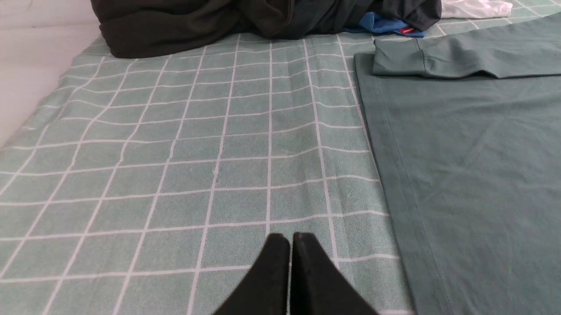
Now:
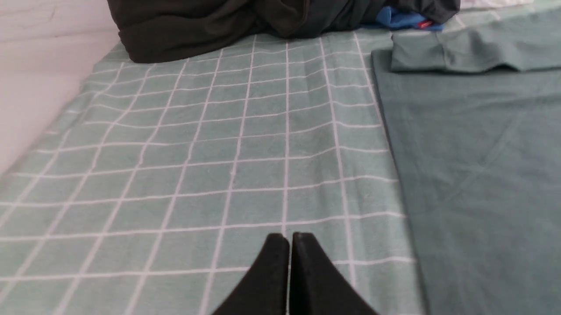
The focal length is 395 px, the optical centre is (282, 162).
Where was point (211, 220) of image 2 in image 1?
[194, 219]
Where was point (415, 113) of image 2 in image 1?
[397, 115]
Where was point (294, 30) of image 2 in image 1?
[277, 31]
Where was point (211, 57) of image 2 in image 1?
[193, 55]
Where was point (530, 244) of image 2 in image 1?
[507, 242]
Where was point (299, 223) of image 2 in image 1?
[283, 221]
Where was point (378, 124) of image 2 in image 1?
[360, 125]
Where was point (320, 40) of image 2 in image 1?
[303, 42]
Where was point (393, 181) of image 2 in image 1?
[375, 181]
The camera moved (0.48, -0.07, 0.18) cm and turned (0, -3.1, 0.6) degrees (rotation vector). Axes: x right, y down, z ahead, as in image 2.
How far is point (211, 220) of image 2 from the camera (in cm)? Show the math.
In image 1: (194, 219)
Lens distortion: small
With the camera's turn undone = (194, 219) rotated by (0, 3.1, -0.6) degrees = (217, 219)
Parallax in x = 217 − 211 = 6 px, too small to triangulate
Estimated depth ≈ 31.2 cm
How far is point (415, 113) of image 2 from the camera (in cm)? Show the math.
In image 1: (397, 115)
Lens distortion: small
With the camera's turn undone = (397, 115) rotated by (0, 3.1, -0.6) degrees = (420, 113)
Parallax in x = 420 − 415 = 5 px, too small to triangulate
Estimated depth ≈ 38.9 cm
